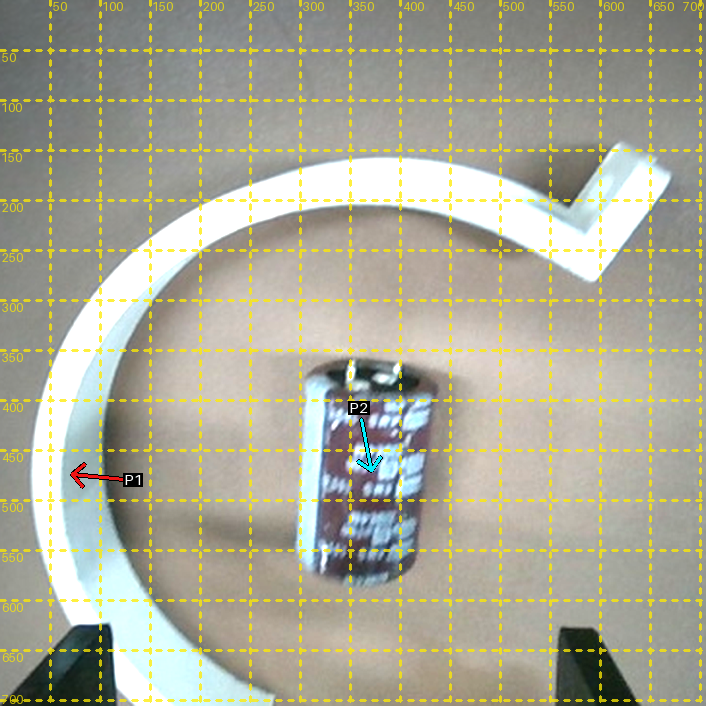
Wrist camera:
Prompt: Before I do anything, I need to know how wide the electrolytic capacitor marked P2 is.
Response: 2.8 cm

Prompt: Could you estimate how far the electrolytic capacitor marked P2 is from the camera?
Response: 16.3 cm

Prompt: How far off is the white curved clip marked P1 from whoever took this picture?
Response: 17.9 cm

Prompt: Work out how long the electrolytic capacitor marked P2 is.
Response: 5.3 cm

